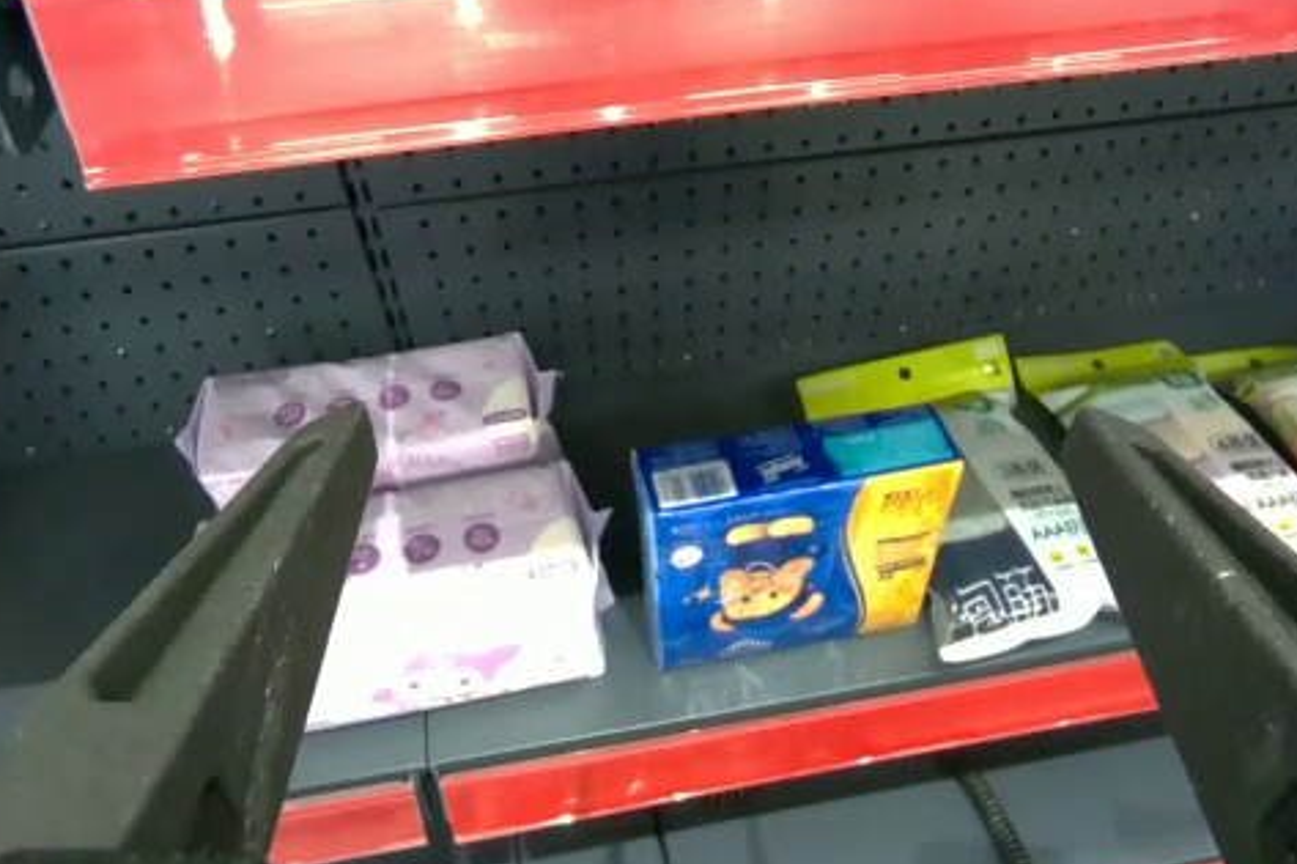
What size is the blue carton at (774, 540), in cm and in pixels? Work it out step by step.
Physical size: about 16.5 cm
Edge pixels: (647, 560), (953, 512)
Apparent size = sqrt((953 - 647)^2 + (560 - 512)^2) = 310 px
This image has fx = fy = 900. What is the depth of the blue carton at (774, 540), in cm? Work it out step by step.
Distance = focal length * physical size / apparent size = 900 * 16.5 / 310 = 47.9 cm
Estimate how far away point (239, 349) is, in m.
0.643
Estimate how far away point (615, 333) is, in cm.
69.1
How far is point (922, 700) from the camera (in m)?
0.531
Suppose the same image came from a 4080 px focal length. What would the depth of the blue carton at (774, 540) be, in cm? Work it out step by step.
Distance = focal length * physical size / apparent size = 4080 * 16.5 / 310 = 217.2 cm
